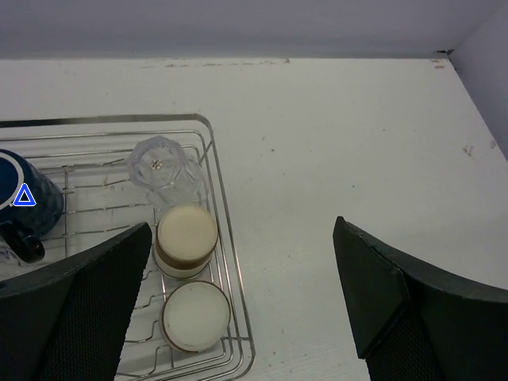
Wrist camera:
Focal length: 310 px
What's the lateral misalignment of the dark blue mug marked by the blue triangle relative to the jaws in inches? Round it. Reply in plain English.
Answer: Roughly 9 inches to the left.
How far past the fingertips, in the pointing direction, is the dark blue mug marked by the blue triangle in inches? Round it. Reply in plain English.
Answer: 5 inches along the approach axis.
